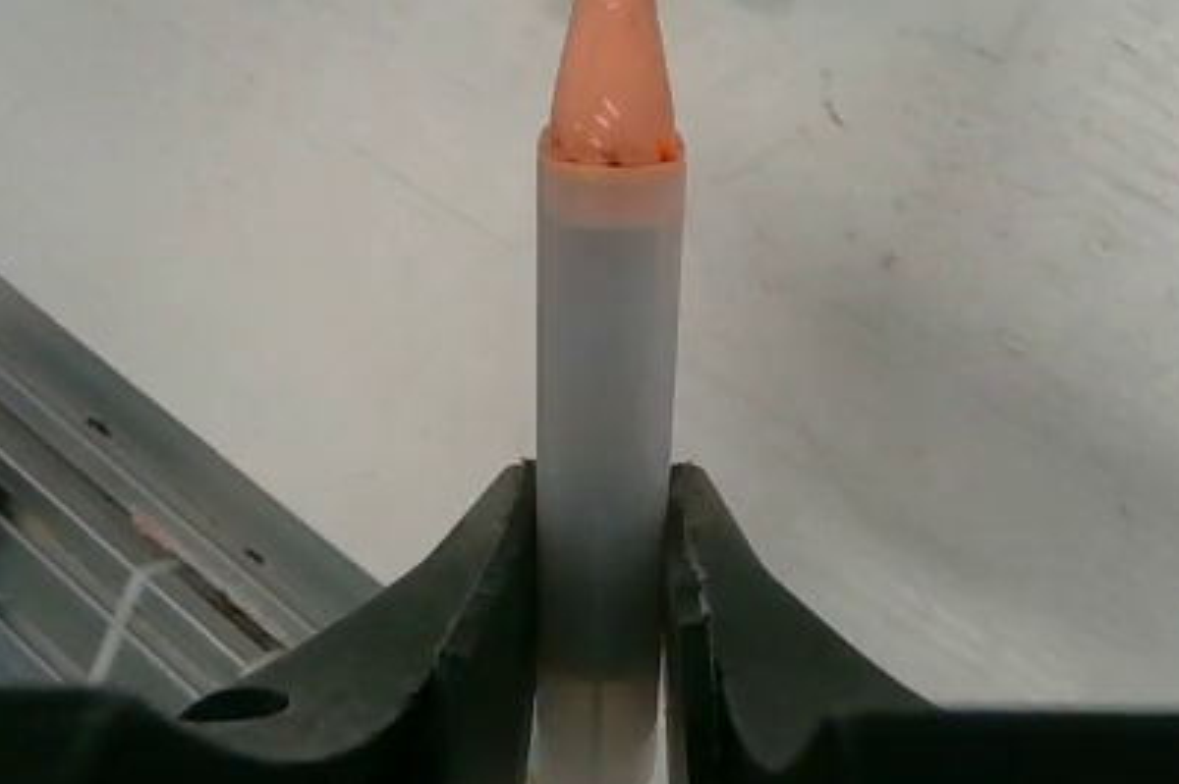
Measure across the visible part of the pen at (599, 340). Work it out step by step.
True size ≈ 1.3 cm
Endpoints: (542, 339), (677, 342)
Size in pixels = sqrt((677 - 542)^2 + (342 - 339)^2) = 135 px
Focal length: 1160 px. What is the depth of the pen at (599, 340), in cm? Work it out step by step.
Depth = focal length * true size / size in pixels = 1160 * 1.3 / 135 = 11.2 cm
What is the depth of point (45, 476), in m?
0.354
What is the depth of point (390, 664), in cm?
8.4
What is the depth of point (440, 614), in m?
0.095
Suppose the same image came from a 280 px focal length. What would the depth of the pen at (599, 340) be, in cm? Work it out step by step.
Depth = focal length * true size / size in pixels = 280 * 1.3 / 135 = 2.7 cm
